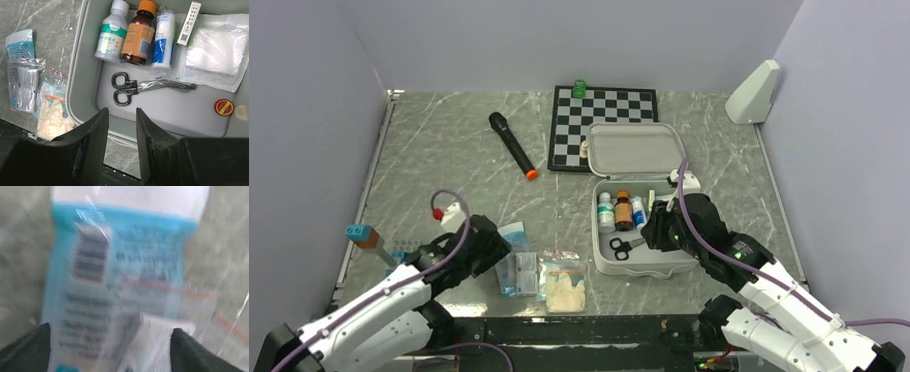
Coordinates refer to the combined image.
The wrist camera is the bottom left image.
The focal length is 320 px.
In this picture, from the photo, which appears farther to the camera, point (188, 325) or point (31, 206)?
point (188, 325)

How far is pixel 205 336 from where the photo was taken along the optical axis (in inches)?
9.44

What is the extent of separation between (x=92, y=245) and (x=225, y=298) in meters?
0.121

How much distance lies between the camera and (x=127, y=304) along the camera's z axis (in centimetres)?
18.8

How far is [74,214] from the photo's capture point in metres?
0.163

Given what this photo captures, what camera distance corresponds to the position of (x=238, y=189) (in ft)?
0.715

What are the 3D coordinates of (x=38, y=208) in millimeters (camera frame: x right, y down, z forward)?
(-44, -36, 165)

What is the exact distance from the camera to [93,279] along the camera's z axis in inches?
6.86

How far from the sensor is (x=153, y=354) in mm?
203

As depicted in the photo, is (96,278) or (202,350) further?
(96,278)

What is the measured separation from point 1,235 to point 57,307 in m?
0.048

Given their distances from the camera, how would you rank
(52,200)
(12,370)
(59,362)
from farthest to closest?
(59,362) > (52,200) > (12,370)

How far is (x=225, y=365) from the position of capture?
95mm

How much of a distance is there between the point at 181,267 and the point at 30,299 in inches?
3.83

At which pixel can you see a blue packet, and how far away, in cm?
(107, 260), 17.3 cm

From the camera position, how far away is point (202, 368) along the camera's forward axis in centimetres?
9.3

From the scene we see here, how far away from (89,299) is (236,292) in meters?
0.123

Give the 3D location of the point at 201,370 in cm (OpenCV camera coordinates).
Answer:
(2.2, 2.7, 9.1)
